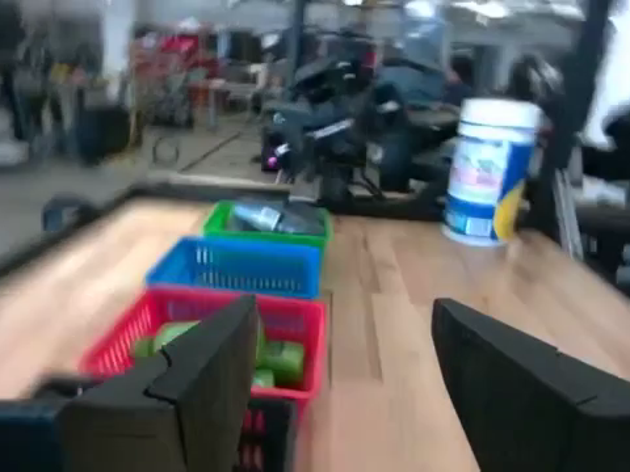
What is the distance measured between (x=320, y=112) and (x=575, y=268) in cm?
40.6

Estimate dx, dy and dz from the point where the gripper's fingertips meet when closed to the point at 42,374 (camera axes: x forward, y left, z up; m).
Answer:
(0.191, 0.205, -0.080)

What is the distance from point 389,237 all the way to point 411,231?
2.02 inches

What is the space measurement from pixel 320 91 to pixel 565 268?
0.407 metres

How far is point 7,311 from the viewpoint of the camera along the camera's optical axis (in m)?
0.359

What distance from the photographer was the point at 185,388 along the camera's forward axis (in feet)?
0.200

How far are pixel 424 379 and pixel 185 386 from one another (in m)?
0.315

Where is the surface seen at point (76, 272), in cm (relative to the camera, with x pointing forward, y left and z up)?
(43.1, 24.6, -3.7)

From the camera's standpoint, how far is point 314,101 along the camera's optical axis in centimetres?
57.5

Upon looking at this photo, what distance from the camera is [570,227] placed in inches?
26.76

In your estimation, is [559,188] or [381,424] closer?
[381,424]

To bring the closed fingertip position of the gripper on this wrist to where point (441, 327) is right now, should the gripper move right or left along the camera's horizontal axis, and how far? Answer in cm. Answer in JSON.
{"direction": "right", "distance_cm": 2.2}

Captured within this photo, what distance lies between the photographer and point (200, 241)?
45.9 centimetres

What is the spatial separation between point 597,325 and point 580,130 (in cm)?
36.7

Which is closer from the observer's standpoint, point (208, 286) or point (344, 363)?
point (344, 363)

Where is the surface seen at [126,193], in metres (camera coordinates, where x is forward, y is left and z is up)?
(0.661, 0.296, 0.067)

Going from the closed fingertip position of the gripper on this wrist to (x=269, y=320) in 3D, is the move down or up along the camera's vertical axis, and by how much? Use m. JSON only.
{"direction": "down", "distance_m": 0.051}

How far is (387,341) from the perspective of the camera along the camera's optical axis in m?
0.384

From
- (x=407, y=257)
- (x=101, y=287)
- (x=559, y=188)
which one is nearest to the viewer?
(x=101, y=287)

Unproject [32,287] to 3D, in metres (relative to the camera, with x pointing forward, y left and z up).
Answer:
(0.396, 0.270, -0.050)

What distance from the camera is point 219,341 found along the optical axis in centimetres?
7.7

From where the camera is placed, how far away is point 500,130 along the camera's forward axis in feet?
1.979

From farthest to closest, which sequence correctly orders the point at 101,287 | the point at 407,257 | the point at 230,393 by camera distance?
the point at 407,257
the point at 101,287
the point at 230,393

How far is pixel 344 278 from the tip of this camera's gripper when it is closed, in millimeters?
375

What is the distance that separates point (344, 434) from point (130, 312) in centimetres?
18.1

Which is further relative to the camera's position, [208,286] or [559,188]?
[559,188]

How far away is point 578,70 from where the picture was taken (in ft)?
2.156
